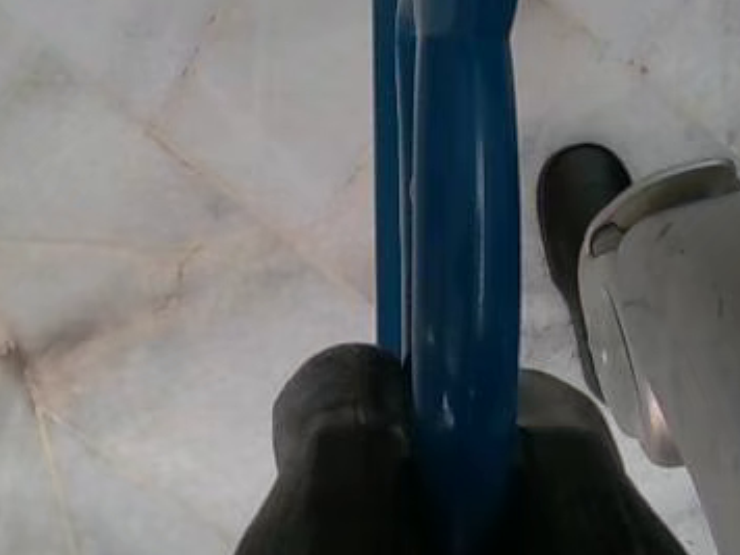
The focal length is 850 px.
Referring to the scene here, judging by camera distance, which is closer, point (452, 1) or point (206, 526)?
point (452, 1)

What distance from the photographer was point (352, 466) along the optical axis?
0.231 ft

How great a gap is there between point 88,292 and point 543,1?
0.411m

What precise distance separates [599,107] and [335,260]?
0.222 meters

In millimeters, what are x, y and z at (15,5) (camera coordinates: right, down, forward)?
(-267, -205, 638)

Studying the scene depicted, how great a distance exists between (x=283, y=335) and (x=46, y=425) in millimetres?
222

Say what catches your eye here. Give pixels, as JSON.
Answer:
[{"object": "blue hanger", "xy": [456, 123]}]

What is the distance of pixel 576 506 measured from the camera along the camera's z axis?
6.6cm

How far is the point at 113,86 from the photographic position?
640 mm

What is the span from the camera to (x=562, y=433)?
0.074m

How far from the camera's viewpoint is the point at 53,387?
2.286ft

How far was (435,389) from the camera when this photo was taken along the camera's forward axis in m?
0.070

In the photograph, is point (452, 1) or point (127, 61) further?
point (127, 61)

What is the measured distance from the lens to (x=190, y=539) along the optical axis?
0.699m

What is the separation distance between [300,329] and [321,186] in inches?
4.43

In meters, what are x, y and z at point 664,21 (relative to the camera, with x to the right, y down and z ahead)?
(0.204, -0.177, 0.595)

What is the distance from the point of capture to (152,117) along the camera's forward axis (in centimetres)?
64.2
